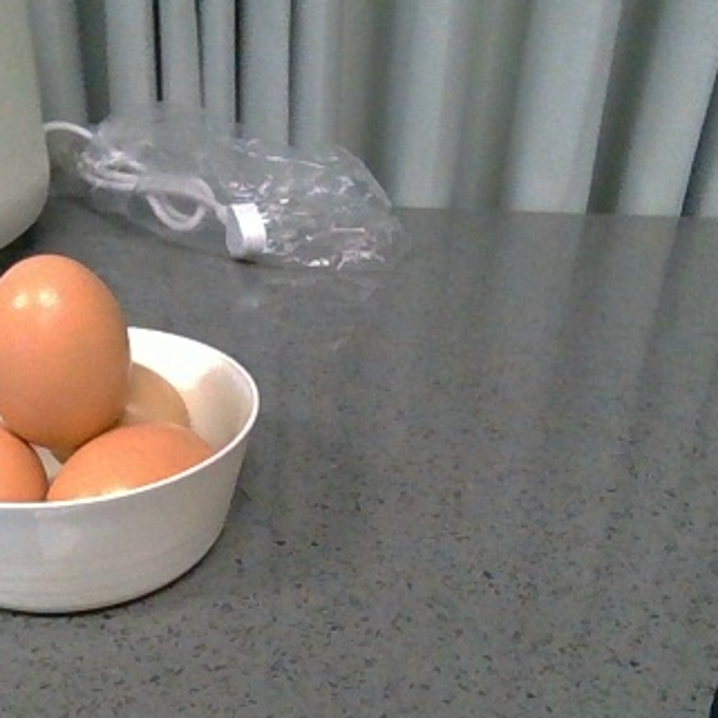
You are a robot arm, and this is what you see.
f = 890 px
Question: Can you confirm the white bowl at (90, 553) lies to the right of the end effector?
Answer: no

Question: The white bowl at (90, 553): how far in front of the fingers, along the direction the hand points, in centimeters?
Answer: about 11.7 cm

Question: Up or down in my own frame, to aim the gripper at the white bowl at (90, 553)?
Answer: down

